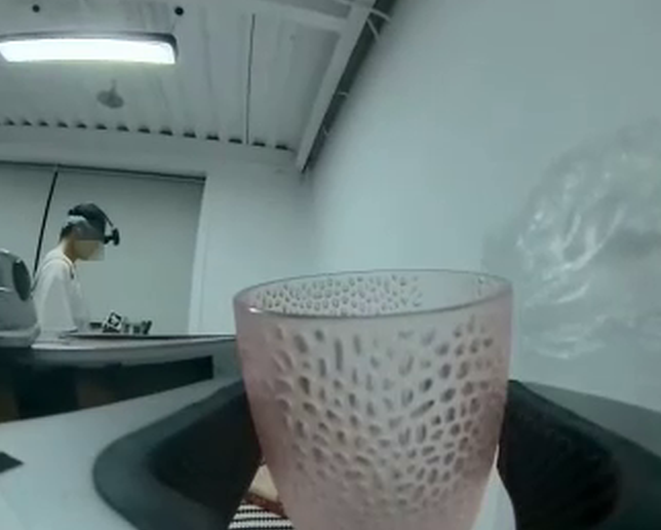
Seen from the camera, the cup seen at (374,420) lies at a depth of six centimetres.
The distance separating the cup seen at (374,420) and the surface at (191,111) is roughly three hundred centimetres.
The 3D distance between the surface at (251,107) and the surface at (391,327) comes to two hundred seventy-five centimetres.
